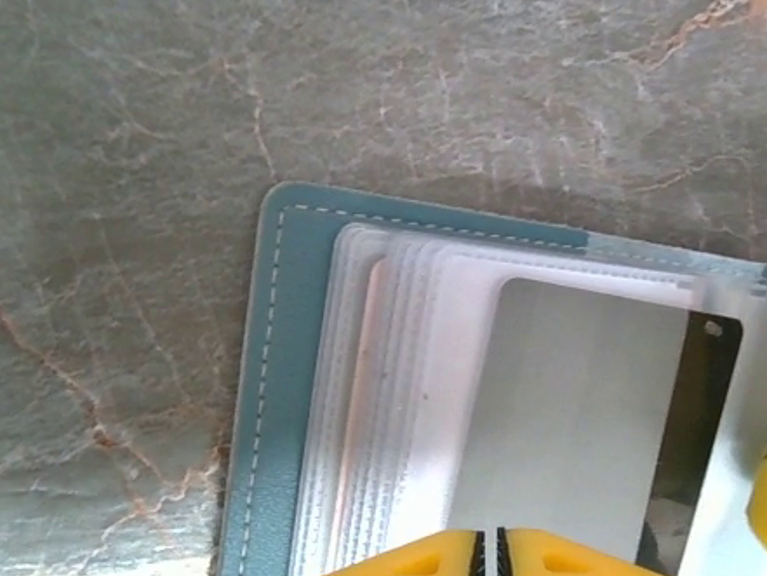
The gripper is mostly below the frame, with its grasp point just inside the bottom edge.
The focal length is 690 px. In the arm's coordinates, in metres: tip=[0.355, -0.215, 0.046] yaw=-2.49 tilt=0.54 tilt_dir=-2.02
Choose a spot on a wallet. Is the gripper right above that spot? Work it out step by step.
Wallet: pixel (458, 368)
Where the gripper would land: (411, 475)
Error right in the picture ≈ 0.010 m
Error up in the picture ≈ 0.019 m
Picture right, in the arm's axes = (cos(yaw), sin(yaw)) = (cos(-2.49), sin(-2.49)) = (-0.795, -0.606)
Picture up, in the arm's axes = (-sin(yaw), cos(yaw)) = (0.606, -0.795)
Move = error right × picture right + error up × picture up = 0.010 × (-0.795, -0.606) + 0.019 × (0.606, -0.795) = (0.004, -0.021) m
Target = tip + move = (0.355, -0.215) + (0.004, -0.021) = (0.359, -0.236) m
Length of the move = √(0.004² + (-0.021)²) = 0.021 m
Lined up (within 0.02 m)? 0.021 ≥ 0.02, so no
